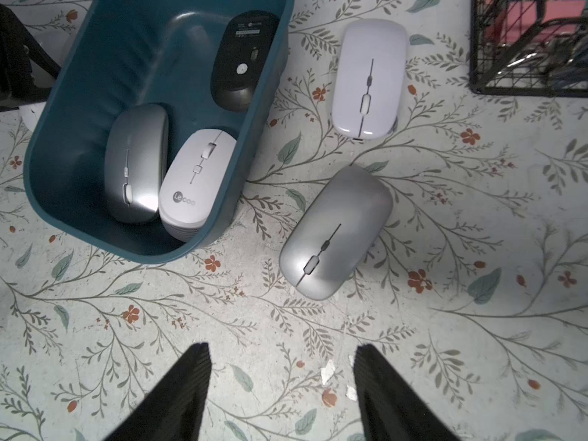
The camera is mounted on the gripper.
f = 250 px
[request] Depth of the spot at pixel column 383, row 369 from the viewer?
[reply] ~7.8 centimetres.
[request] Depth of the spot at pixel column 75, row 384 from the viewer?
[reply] ~22.3 centimetres.
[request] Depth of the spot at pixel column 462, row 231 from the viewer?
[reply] ~21.5 centimetres.
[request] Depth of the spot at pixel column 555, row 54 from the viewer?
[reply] ~19.8 centimetres.
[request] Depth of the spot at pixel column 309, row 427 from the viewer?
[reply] ~20.4 centimetres.
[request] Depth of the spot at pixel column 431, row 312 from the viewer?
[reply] ~20.9 centimetres.
